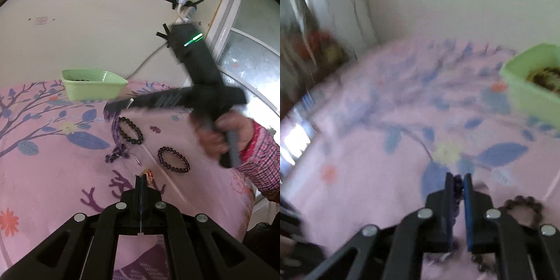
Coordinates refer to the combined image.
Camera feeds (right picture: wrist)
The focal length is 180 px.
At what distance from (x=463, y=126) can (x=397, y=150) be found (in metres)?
0.09

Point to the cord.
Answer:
(457, 188)

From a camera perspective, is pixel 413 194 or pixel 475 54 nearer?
pixel 413 194

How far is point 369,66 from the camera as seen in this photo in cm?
48.9

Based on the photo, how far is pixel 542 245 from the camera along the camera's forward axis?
1.96 inches

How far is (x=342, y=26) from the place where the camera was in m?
0.58

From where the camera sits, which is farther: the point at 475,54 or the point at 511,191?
the point at 475,54

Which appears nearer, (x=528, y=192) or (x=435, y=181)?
(x=528, y=192)

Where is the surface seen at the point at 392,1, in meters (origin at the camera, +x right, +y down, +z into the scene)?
(-0.117, -0.446, 0.446)

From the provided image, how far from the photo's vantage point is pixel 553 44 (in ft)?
0.69

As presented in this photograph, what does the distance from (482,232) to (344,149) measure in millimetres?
254

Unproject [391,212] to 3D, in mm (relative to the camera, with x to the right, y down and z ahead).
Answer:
(-33, 76, 176)

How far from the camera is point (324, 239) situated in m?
0.18

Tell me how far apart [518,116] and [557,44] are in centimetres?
17.7

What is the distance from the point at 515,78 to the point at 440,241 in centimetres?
17.6

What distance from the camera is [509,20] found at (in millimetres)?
252

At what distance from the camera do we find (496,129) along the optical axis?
0.20m

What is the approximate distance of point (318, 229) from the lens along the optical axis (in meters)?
0.19
